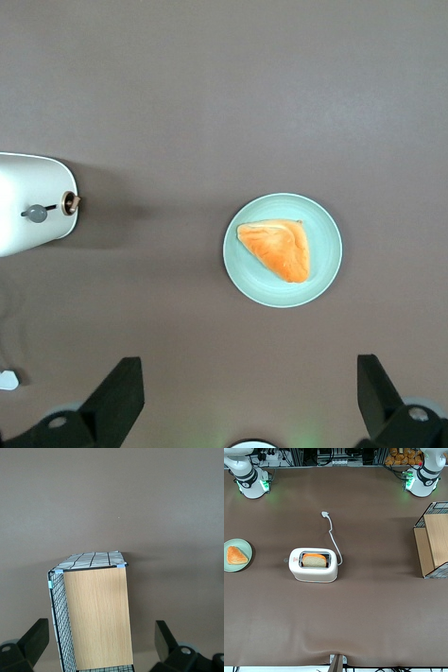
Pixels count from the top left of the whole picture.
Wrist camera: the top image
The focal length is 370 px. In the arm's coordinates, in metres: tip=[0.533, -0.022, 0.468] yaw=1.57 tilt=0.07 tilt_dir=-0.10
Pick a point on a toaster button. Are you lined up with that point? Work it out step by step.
Toaster button: pixel (38, 214)
Where the gripper would land: (273, 203)
Gap right in the image ≈ -0.304 m
Gap up in the image ≈ 0.012 m, ignoring height (the point only appears below the landing spot because of the viewpoint)
Image right, in the arm's axes = (cos(yaw), sin(yaw)) = (cos(1.57), sin(1.57)) = (0.001, 1.000)
Image up, in the arm's axes = (-sin(yaw), cos(yaw)) = (-1.000, 0.001)
Move = gap right × image right + gap up × image up = -0.304 × (0.001, 1.000) + 0.012 × (-1.000, 0.001) = (-0.012, -0.304) m
New position = tip + move = (0.533, -0.022) + (-0.012, -0.304) = (0.521, -0.326) m
Length of the move = √((-0.012)² + (-0.304)²) = 0.304 m
Lined up (within 0.02 m)? 0.304 ≥ 0.02, so no
